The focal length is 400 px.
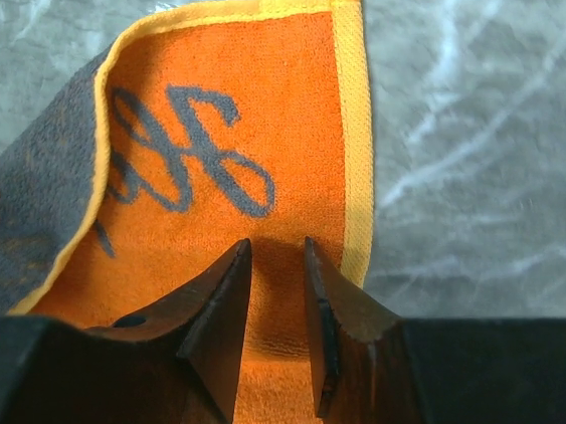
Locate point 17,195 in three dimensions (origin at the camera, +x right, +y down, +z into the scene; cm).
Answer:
(-11.4, -0.7, 17.0)

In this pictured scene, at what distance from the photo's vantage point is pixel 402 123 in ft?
0.433

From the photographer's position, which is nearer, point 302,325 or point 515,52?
point 515,52

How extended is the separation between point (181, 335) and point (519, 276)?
0.119 meters

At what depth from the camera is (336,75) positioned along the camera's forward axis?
131 mm

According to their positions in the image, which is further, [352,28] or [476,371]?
[352,28]

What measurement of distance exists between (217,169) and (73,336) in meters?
0.115

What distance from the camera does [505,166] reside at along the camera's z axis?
0.127 meters

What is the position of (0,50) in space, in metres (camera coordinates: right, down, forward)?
(-0.120, -0.068, 0.166)

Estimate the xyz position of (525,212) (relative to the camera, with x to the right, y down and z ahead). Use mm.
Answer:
(81, 0, 129)

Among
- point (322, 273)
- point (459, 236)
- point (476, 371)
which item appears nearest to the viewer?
point (476, 371)

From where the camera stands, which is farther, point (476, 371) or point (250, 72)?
point (250, 72)

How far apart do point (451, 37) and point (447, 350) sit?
0.119 metres

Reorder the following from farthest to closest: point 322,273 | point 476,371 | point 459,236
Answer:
point 459,236 → point 322,273 → point 476,371

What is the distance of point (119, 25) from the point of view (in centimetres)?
14.9

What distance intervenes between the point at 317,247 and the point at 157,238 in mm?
69

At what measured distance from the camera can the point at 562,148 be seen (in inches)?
4.78

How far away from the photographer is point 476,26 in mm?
119

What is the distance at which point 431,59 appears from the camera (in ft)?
0.409

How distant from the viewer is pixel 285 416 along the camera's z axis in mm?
159

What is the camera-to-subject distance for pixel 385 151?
136 millimetres

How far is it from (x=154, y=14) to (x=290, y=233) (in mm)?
93

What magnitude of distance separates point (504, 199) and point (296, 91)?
7.9 cm
